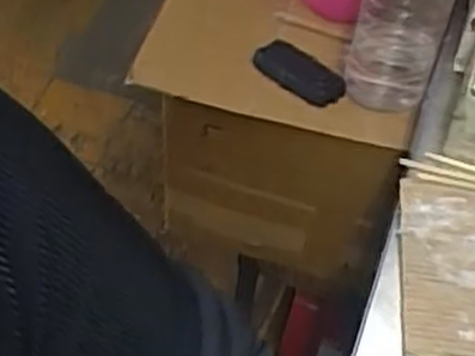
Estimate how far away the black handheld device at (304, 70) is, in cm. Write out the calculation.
Edges: (257, 49), (341, 98)
True size: about 11.0 cm
Size in the image = sqrt((341 - 257)^2 + (98 - 49)^2) = 97 px
Focal length: about 850 px
Depth = focal length * true size / size in the image = 850 * 11.0 / 97 = 96.4 cm
